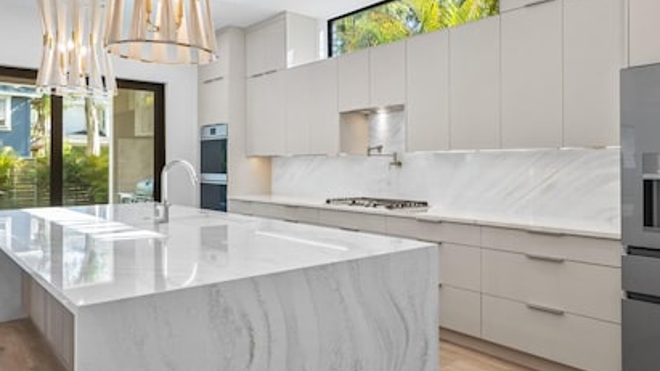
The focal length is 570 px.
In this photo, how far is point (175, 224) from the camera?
3059 mm

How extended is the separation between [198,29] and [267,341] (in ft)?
4.68

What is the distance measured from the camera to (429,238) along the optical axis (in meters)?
3.69

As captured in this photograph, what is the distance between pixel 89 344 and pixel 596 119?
266 centimetres

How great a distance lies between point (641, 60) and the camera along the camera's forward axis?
8.03ft

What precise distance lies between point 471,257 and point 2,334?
3201mm

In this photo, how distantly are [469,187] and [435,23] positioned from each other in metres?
1.42

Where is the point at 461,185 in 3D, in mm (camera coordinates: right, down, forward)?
(998, 2, 4199)

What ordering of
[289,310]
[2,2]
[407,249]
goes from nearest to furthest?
[289,310] → [407,249] → [2,2]

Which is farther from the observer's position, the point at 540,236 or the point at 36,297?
the point at 36,297

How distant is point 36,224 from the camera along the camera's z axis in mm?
3083

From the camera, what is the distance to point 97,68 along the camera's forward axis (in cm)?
348

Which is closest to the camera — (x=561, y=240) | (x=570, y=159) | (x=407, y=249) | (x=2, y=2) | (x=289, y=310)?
(x=289, y=310)

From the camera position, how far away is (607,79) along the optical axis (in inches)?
115

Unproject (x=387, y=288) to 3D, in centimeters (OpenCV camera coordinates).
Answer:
(21, 37, 203)

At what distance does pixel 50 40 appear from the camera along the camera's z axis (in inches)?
134

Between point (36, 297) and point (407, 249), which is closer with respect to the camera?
point (407, 249)

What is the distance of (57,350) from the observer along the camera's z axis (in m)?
3.47

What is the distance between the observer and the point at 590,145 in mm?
2996

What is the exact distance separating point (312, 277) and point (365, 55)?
312 centimetres

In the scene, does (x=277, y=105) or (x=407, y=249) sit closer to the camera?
(x=407, y=249)

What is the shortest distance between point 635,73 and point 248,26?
433cm

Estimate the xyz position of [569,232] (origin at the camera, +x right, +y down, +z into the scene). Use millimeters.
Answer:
(1223, 238, 2785)
